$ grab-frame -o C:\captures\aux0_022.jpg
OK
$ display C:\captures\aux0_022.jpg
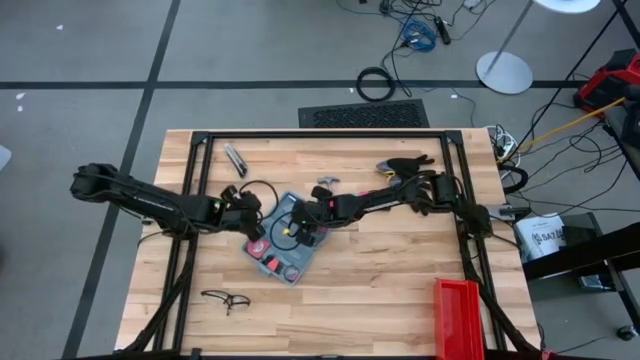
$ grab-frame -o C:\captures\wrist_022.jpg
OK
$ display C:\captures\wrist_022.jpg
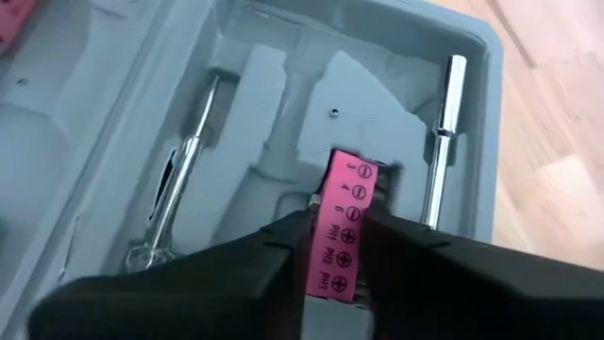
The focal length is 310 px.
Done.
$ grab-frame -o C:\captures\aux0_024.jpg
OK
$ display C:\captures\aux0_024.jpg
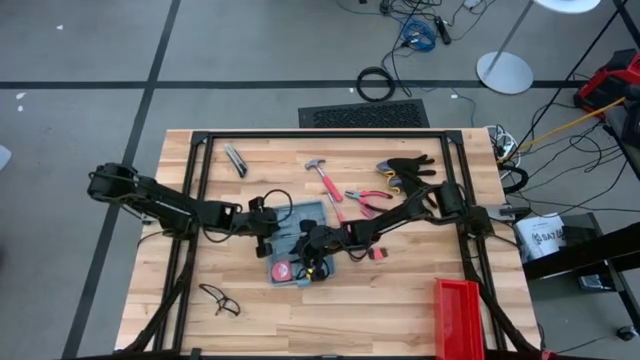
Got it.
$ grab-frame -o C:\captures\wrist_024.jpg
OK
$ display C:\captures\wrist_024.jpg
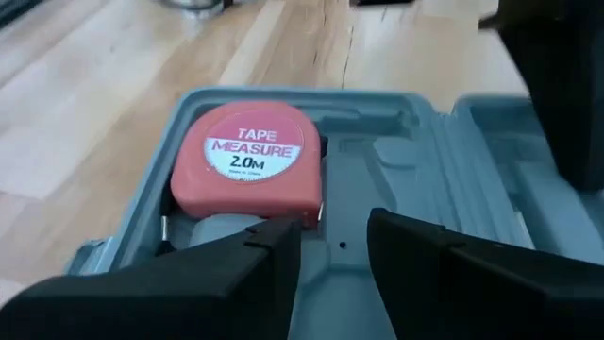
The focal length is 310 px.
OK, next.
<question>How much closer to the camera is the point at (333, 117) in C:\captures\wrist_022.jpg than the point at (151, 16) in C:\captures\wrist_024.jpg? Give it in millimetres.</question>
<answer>146 mm.</answer>
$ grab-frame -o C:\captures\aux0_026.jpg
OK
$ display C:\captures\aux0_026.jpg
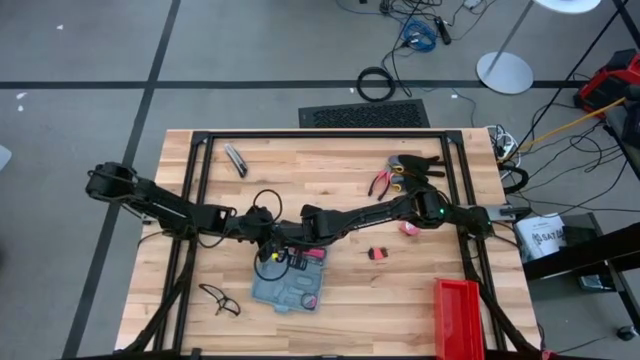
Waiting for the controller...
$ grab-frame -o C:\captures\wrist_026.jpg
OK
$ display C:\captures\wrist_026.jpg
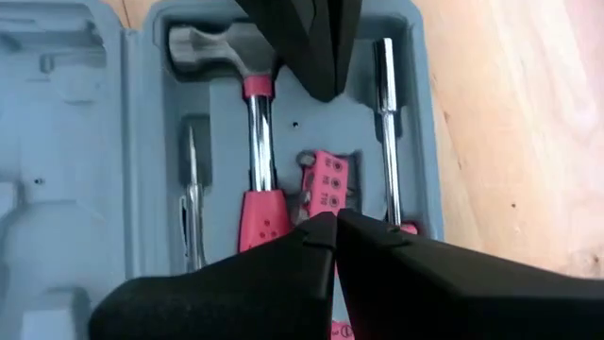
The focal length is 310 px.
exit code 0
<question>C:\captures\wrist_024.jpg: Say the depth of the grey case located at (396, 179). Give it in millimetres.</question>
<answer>Around 128 mm.</answer>
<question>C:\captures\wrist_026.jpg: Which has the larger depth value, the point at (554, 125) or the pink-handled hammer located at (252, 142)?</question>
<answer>The point at (554, 125).</answer>
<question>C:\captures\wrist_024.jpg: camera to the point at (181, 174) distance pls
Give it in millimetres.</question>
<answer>Around 114 mm.</answer>
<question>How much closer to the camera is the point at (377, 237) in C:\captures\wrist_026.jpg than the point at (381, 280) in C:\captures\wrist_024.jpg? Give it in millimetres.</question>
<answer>21 mm.</answer>
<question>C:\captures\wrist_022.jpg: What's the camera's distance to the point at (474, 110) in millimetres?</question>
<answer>Around 117 mm.</answer>
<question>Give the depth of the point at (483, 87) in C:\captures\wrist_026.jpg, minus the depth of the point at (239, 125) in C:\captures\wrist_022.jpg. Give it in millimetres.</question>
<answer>57 mm.</answer>
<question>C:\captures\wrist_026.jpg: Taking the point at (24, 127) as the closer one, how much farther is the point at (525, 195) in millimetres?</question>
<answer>Around 21 mm.</answer>
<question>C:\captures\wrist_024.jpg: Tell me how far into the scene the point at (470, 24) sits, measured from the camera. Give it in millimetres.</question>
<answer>Around 245 mm.</answer>
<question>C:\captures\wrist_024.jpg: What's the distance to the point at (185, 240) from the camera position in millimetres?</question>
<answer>Around 116 mm.</answer>
